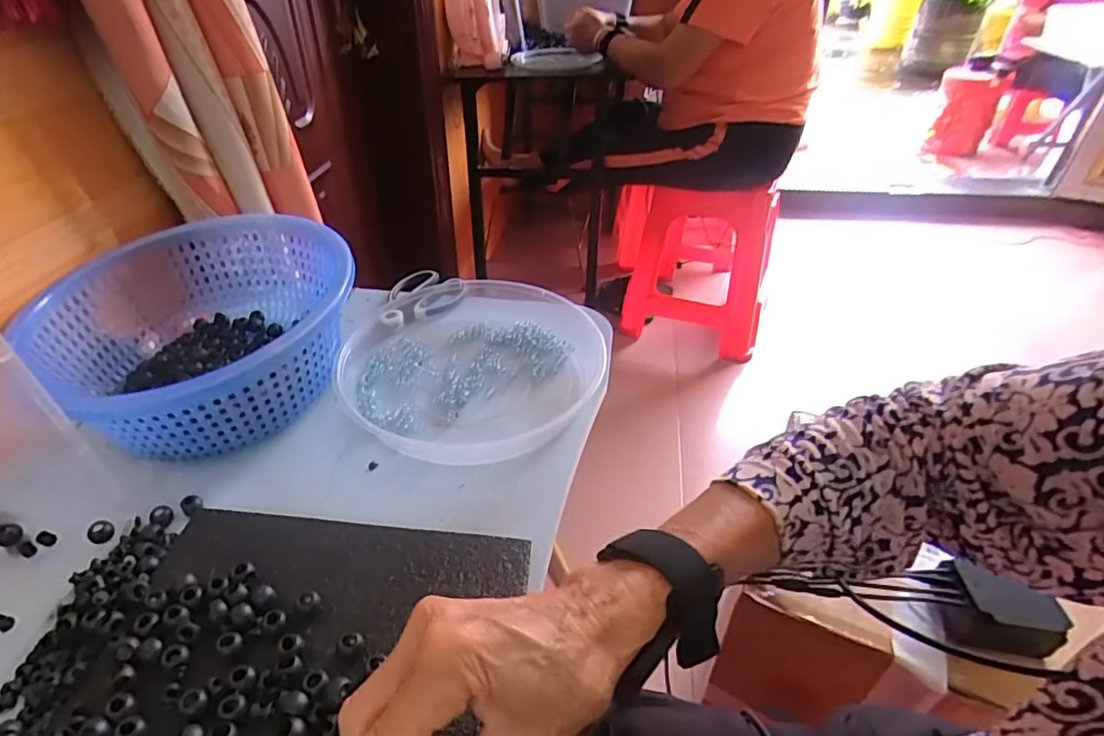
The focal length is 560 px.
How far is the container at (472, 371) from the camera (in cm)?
51.5
